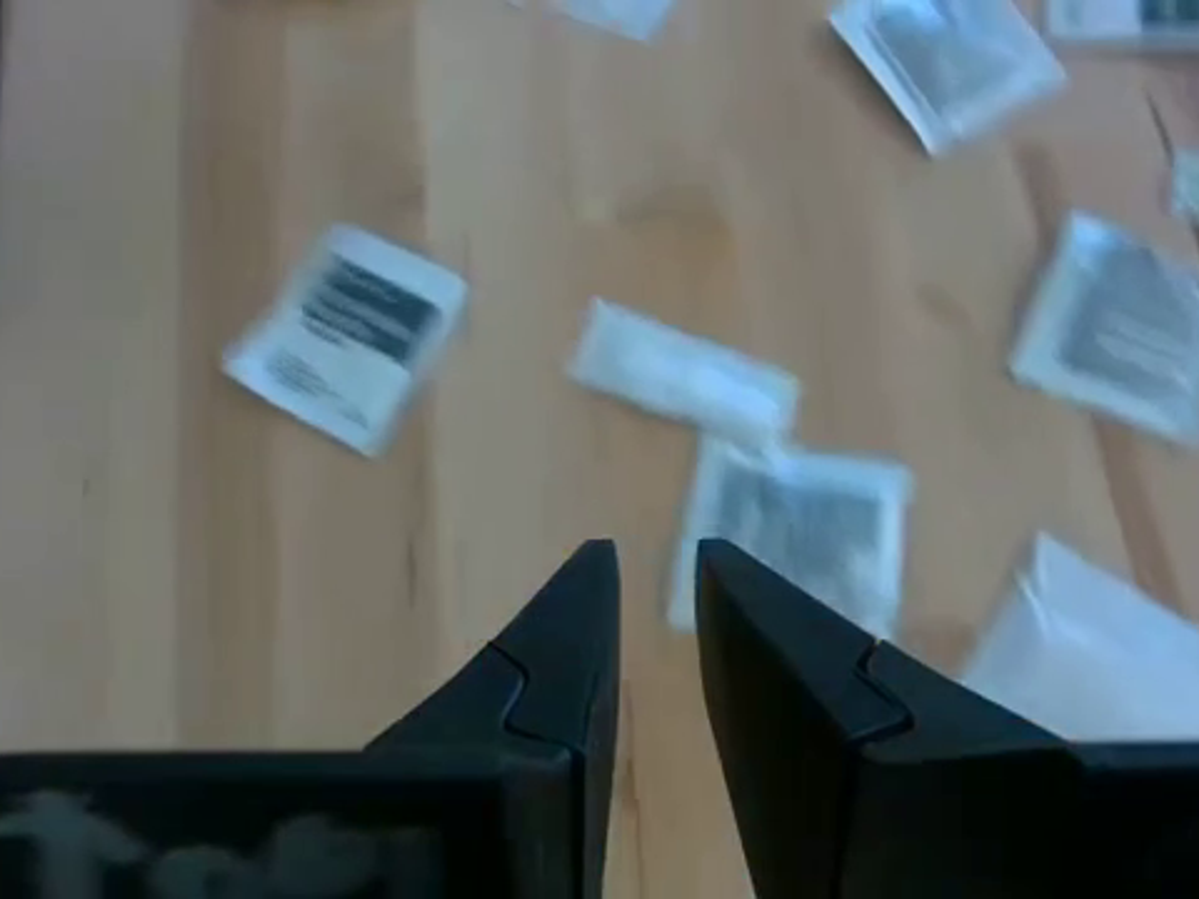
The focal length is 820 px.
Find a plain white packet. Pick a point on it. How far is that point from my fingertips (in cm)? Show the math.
Where the fingertips would meet: at (676, 582), depth ≈ 10.9 cm
Plain white packet: at (805, 508), depth ≈ 21.2 cm
Forward = object depth − fingertip depth = 21.2 − 10.9 = 10.3 cm
Right of the fingertips ≈ 4.4 cm
Down from the fingertips ≈ -0.2 cm
Straight-line distance = √(forward² + right² + down²) = √(10.3² + 4.4² + (-0.2)²) = 11.2 cm
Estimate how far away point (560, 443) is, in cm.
22.1
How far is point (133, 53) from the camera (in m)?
0.263
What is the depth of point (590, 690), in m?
0.066
